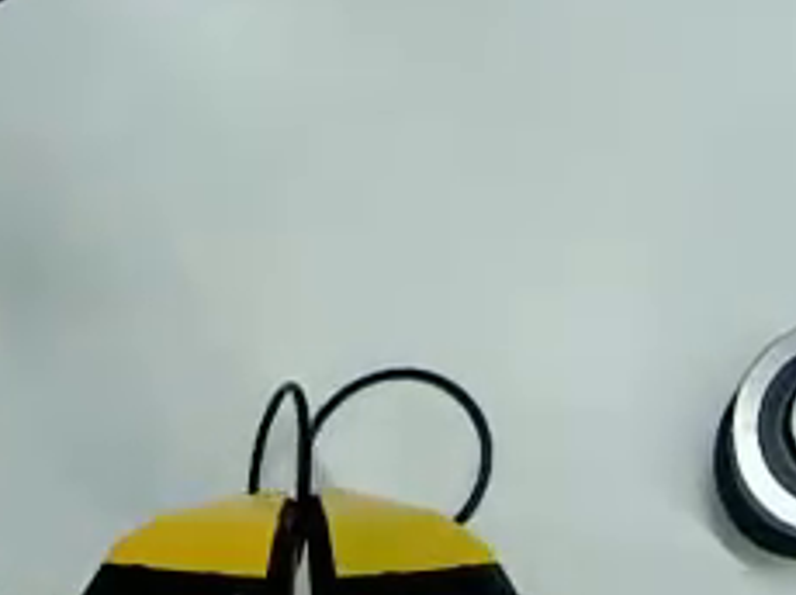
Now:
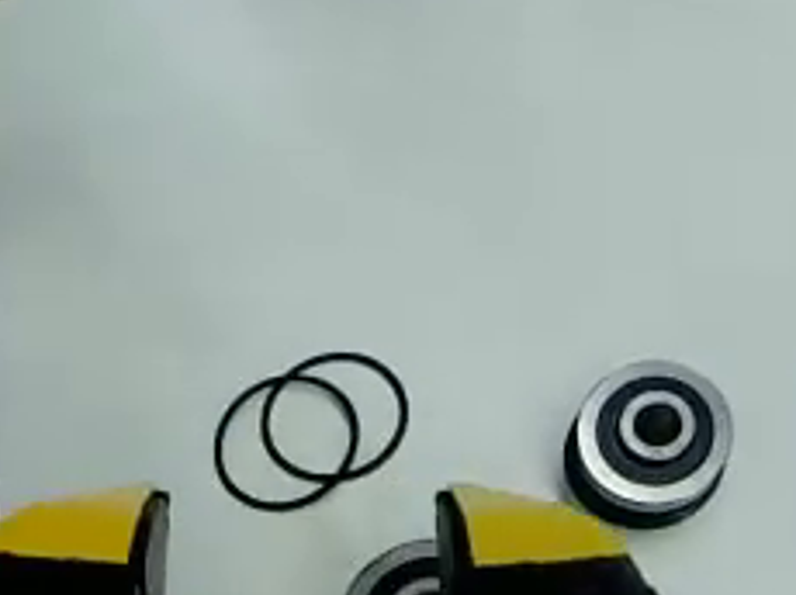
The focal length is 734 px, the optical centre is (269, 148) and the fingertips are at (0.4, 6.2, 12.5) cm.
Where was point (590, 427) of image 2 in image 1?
[749, 431]
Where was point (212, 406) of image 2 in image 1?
[239, 462]
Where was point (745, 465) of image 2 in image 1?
out of view
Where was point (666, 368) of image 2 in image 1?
out of view
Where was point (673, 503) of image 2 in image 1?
out of view
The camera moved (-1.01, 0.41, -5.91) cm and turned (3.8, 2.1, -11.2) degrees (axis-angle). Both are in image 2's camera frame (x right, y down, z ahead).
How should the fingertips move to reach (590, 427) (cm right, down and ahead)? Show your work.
In image 1: (749, 431)
Lens distortion: too large to triangulate
Estimated depth ≈ 16.1 cm
Right of the camera ≈ 8.0 cm
Down from the camera ≈ 7.0 cm
From the fingertips = (right, down, depth) - fingertips = (8.0, 7.0, 16.1) - (0.4, 6.2, 12.5) = (7.6, 0.8, 3.6) cm
Between the fingers? no
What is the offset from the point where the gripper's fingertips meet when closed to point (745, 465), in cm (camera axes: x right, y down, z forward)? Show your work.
In image 1: out of view, so can't triangulate
Estimated depth ≈ 15.3 cm
Right of the camera ≈ 12.7 cm
Down from the camera ≈ 8.5 cm
From the fingertips = (right, down, depth) - fingertips = (12.7, 8.5, 15.3) - (0.4, 6.2, 12.5) = (12.3, 2.3, 2.8) cm
Between the fingers? no
